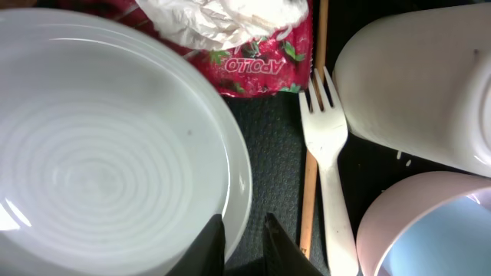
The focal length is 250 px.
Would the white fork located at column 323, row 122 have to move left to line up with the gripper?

Yes

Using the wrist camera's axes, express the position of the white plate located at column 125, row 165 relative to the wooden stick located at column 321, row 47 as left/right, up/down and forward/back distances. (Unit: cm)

Left 11.9 cm, down 7.0 cm, forward 1.2 cm

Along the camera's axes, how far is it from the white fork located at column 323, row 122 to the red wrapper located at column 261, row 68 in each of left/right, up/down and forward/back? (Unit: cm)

Left 3.6 cm, up 2.9 cm, back 0.7 cm

